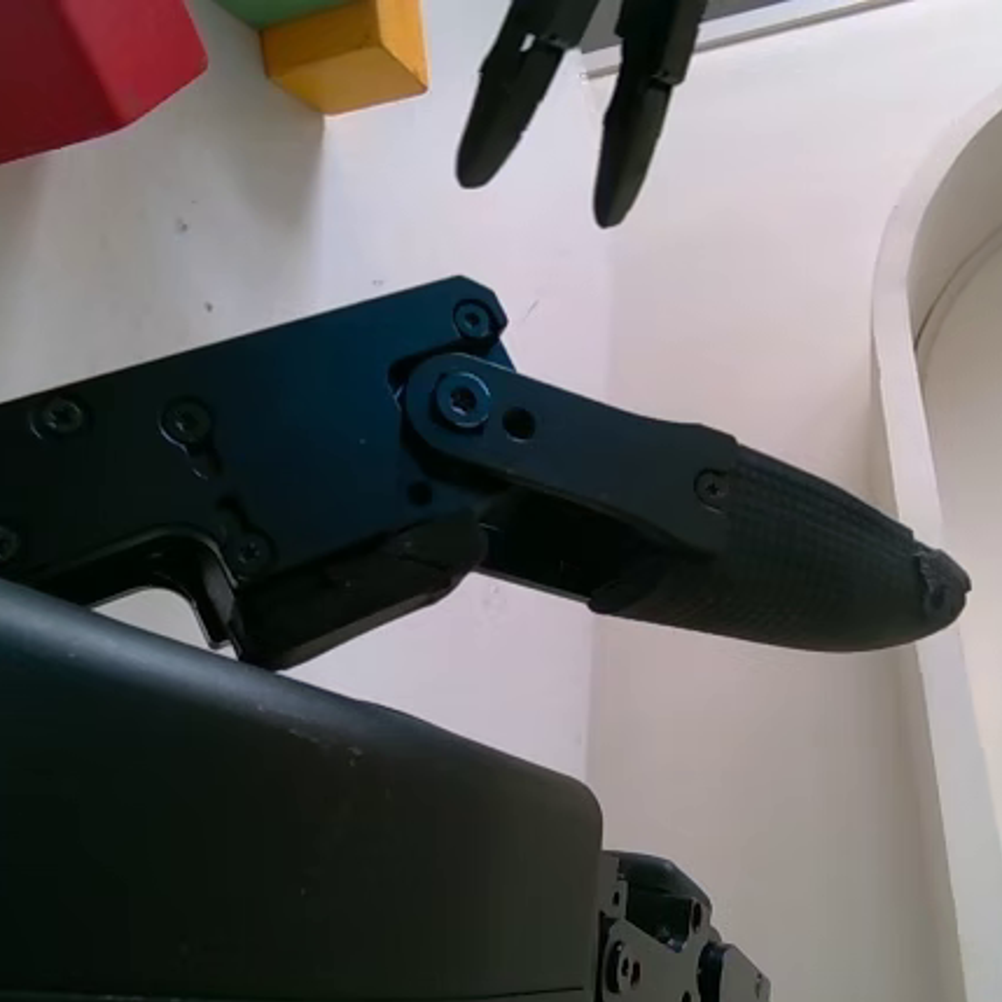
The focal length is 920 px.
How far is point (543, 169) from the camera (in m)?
0.634
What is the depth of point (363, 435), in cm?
8.8
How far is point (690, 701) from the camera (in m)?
0.736
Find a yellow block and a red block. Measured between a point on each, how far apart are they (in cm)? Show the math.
Yellow block: at (353, 57), depth: about 30.4 cm
Red block: at (10, 80), depth: about 18.0 cm
Gap across the image: about 8.6 cm
Depth gap = 30.4 - 18.0 = 12.4 cm
Distance = sqrt(gap across the image^2 + depth gap^2) = sqrt(8.6^2 + 12.4^2) = 15.1 cm
